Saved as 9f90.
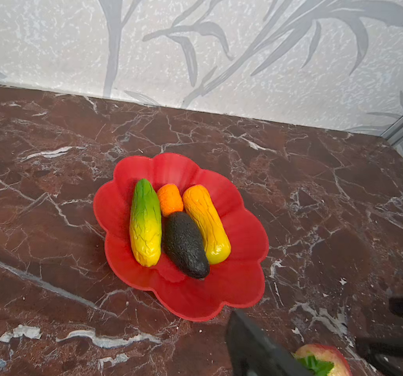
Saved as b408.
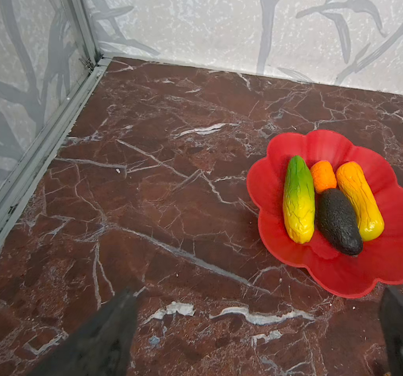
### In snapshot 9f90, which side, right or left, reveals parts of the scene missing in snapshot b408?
right

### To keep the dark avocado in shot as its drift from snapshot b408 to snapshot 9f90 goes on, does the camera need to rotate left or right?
left

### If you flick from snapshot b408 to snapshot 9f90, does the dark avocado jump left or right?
left

